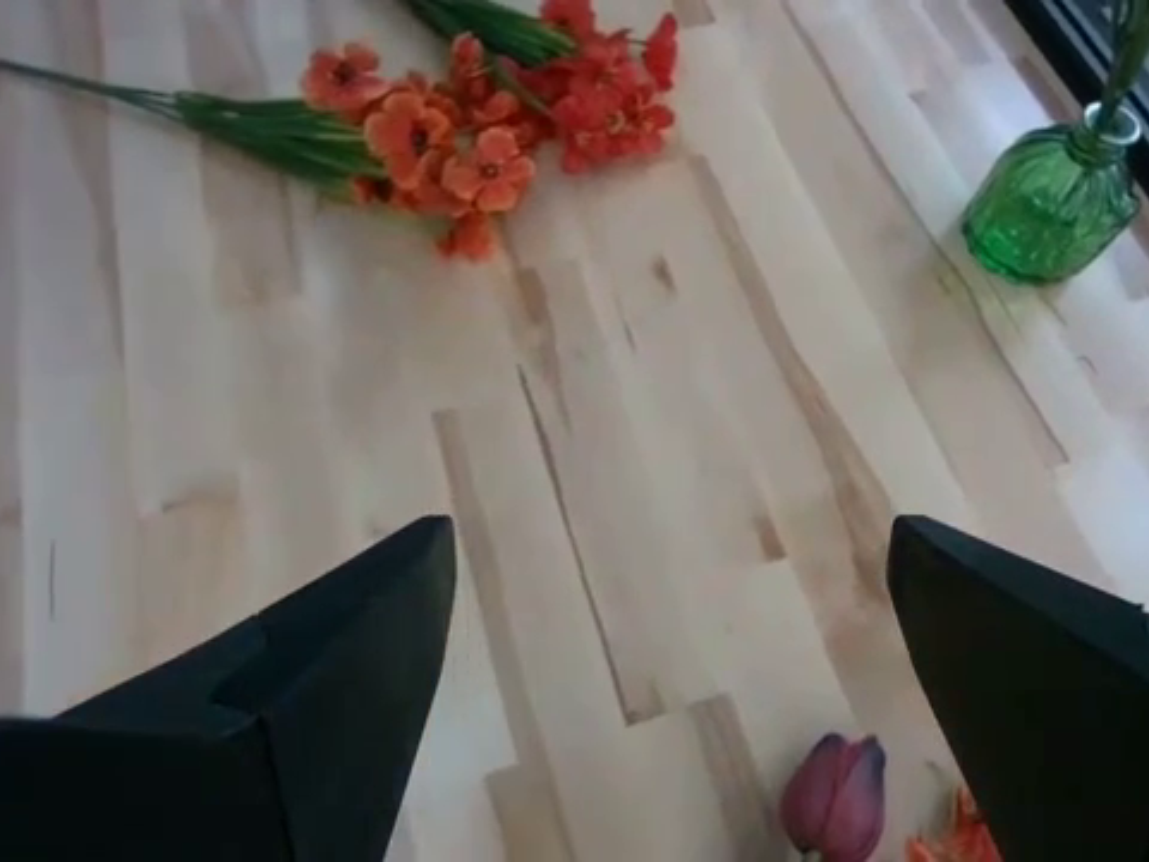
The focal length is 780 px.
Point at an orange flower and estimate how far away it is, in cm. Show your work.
Location: (487, 178)
Edges: (462, 200), (520, 150)
Apparent span = √((520 - 462)² + (200 - 150)²) = 77 px
Actual span ≈ 3.6 cm
Depth = focal length · actual span / apparent span = 780 · 3.6 / 77 = 36.5 cm
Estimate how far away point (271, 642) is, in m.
0.07
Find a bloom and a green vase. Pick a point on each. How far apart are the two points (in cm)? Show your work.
Bloom: at (831, 793), depth ≈ 27.2 cm
Green vase: at (1056, 202), depth ≈ 35.6 cm
Offset across the image ≈ 26.6 cm
Depth offset = 35.6 - 27.2 = 8.4 cm
Straight-line distance = √(offset across the image² + depth offset²) = √(26.6² + 8.4²) = 27.9 cm
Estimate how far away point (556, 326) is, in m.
0.38
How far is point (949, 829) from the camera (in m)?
0.29
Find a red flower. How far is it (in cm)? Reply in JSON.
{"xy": [661, 39], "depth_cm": 41.9}
